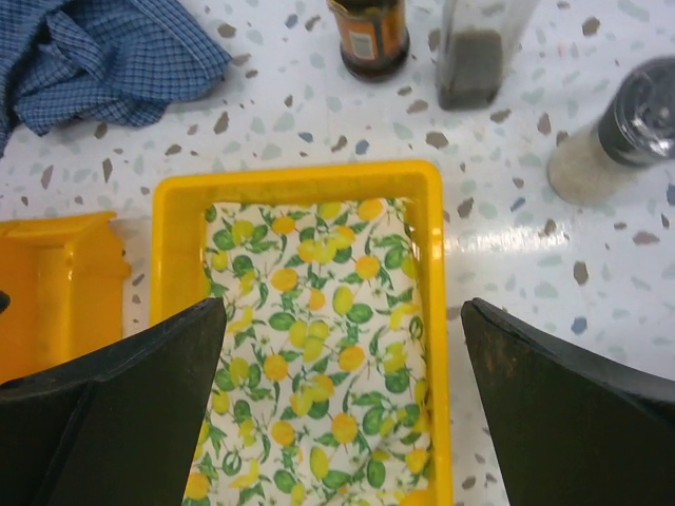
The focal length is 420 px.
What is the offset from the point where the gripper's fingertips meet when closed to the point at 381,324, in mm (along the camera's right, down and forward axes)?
(30, 35, 189)

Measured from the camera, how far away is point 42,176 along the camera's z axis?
0.45 meters

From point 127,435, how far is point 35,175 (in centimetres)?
49.1

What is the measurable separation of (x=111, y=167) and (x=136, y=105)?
0.07m

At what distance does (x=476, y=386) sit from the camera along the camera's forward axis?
365 mm

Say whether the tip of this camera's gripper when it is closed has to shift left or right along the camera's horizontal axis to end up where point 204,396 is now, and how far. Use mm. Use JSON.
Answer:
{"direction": "left", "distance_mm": 43}

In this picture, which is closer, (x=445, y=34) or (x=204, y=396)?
(x=204, y=396)

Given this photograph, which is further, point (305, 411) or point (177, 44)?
point (177, 44)

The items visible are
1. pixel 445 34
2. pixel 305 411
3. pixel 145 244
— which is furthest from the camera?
pixel 145 244

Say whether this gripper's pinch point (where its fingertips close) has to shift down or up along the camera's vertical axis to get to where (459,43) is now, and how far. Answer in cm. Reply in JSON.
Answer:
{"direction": "up", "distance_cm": 17.1}

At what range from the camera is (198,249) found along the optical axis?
15.71 inches

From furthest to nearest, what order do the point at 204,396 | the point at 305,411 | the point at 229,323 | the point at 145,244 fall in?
the point at 145,244 → the point at 229,323 → the point at 305,411 → the point at 204,396

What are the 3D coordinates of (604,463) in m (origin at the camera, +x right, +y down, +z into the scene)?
(0.043, 0.034, 0.067)

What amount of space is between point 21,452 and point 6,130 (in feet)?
1.79

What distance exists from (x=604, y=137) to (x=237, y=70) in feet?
1.13

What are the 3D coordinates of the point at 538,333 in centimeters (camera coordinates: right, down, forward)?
(5.0, 1.9, 10.7)

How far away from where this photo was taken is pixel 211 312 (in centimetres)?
13.9

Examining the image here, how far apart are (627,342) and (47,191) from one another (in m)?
0.59

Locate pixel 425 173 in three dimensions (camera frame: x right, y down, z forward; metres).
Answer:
(0.063, -0.068, 0.327)

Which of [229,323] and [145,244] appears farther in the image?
[145,244]

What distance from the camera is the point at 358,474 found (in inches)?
13.89

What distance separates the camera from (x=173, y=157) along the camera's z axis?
431 millimetres

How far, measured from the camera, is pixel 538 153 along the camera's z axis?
1.233 feet

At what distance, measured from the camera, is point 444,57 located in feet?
1.06

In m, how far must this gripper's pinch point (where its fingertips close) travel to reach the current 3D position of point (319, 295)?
0.22

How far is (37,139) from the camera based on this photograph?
0.46 metres

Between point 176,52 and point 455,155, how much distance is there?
0.28 m
